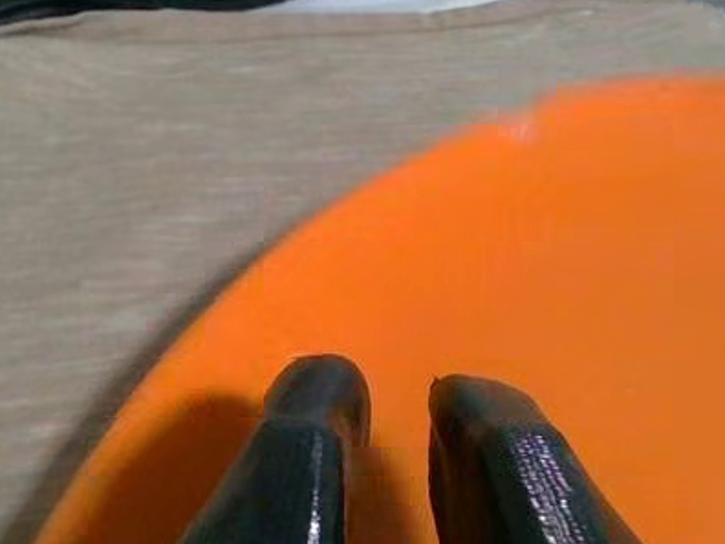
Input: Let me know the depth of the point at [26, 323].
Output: That's 15.8 cm.
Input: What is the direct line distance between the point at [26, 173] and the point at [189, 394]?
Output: roughly 12.8 cm
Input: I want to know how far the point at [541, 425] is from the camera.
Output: Roughly 7.7 cm from the viewpoint.
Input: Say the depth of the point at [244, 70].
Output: It's about 28.3 cm away.
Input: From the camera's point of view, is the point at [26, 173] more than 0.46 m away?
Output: No
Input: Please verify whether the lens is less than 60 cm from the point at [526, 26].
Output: Yes
